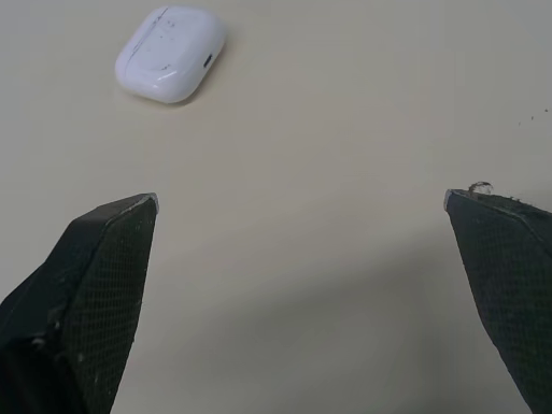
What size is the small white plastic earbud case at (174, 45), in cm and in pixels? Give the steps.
True span ≈ 4.4 cm
Opposite edges: (143, 95), (198, 9)
Span in the image = √((198 - 143)² + (95 - 9)²) = 102 px
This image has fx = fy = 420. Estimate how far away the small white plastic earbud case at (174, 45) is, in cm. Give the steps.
Depth = focal length × true span / span in the image = 420 × 4.4 / 102 = 18.1 cm
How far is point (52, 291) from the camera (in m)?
0.060
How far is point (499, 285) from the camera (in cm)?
7.8
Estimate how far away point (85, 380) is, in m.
0.062
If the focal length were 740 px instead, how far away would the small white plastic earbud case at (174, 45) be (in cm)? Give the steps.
Depth = focal length × true span / span in the image = 740 × 4.4 / 102 = 31.9 cm
